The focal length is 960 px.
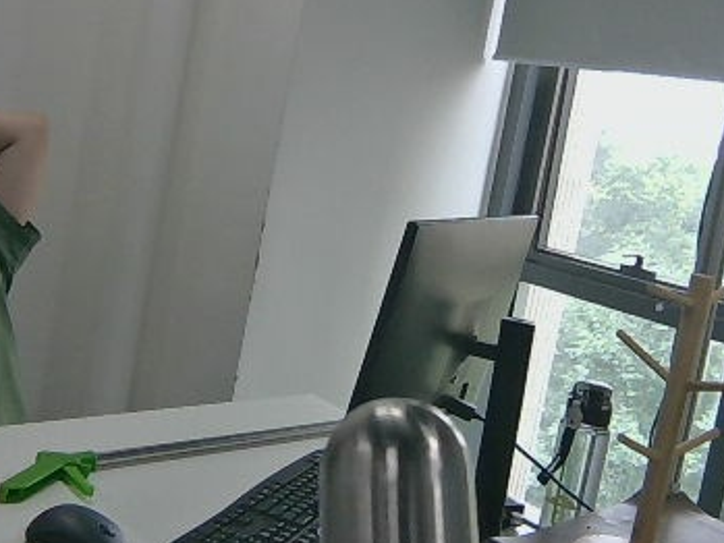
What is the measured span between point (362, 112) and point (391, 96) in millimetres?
136

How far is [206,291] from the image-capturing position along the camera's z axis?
266.6cm

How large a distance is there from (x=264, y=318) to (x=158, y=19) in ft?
2.897

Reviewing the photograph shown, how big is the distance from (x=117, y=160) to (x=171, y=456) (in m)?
1.492

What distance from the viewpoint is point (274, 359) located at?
8.869ft

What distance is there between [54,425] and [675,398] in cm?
90.2

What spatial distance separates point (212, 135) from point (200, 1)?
0.389 metres

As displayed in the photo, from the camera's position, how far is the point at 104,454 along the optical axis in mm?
1385

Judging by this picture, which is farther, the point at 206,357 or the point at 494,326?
the point at 206,357

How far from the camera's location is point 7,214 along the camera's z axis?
6.002ft

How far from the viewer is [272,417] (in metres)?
1.695

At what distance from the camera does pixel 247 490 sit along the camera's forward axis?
1.389 metres

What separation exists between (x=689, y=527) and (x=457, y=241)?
0.517 meters

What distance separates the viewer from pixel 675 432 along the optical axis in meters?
1.089

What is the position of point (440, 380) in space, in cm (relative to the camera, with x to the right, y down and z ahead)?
(9.7, 13.3, 120.5)

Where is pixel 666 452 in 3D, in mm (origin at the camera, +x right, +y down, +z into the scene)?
(336, 199, 1094)

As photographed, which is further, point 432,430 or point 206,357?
point 206,357

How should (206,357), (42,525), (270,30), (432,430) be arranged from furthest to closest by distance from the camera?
(206,357) → (270,30) → (42,525) → (432,430)

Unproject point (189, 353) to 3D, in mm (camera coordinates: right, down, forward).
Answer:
(-481, 228, 2712)

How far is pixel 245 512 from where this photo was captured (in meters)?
1.272

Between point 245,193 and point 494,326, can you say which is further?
point 245,193

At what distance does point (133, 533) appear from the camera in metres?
1.197

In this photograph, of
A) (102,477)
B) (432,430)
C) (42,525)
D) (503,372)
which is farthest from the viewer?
(102,477)
